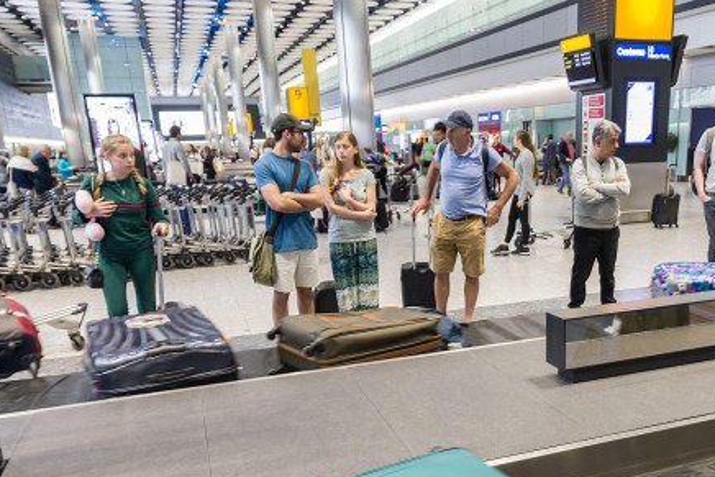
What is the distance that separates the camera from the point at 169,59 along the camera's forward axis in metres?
51.5

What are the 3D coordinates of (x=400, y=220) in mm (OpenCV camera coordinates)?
(1047, -323, 15386)

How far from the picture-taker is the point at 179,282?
29.6ft

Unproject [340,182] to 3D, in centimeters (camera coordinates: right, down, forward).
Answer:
(-8, -34, 482)

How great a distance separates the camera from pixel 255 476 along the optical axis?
2.19 meters

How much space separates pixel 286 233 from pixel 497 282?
365cm

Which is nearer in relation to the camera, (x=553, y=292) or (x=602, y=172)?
(x=602, y=172)

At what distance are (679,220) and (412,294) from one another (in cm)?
917

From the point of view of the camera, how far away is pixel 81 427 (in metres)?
2.79

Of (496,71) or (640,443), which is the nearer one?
(640,443)

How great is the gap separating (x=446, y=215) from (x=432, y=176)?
0.53 metres

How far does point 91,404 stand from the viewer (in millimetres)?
3046

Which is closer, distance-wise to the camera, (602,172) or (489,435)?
(489,435)

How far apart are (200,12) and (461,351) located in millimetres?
32971

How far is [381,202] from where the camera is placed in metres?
12.5

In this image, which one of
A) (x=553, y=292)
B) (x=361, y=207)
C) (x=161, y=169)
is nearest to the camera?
(x=361, y=207)

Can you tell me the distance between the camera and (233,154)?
2795 cm

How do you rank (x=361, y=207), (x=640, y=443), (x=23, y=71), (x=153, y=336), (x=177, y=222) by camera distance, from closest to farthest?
(x=640, y=443), (x=153, y=336), (x=361, y=207), (x=177, y=222), (x=23, y=71)

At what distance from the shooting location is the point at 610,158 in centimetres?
497

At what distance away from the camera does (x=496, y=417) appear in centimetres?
251

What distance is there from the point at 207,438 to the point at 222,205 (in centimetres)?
829

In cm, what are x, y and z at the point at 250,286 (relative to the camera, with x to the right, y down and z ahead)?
(-119, 61, 836)

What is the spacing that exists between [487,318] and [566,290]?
6.46 ft
